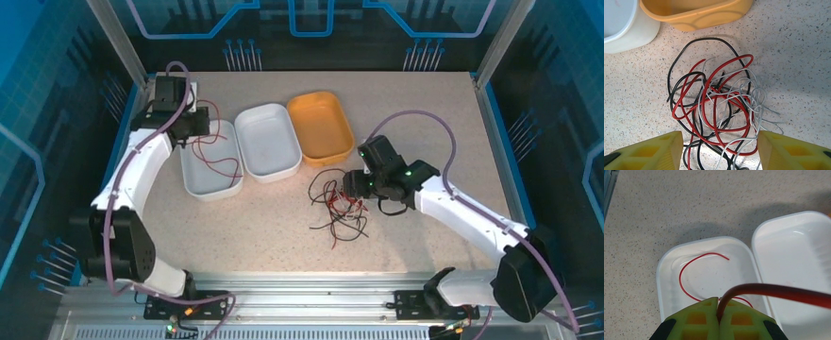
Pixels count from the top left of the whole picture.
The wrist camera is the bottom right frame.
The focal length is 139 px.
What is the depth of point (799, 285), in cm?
28.3
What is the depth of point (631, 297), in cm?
27.1
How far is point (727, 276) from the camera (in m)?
0.284
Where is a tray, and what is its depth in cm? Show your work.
Pixel: (661, 275)
Opposite edges: (657, 288), (751, 251)
Size in pixels = sqrt((751 - 657)^2 + (288 - 251)^2) = 101 px
True size: about 16.2 cm
Distance from the camera = focal length * true size / size in pixels = 139 * 16.2 / 101 = 22.3 cm
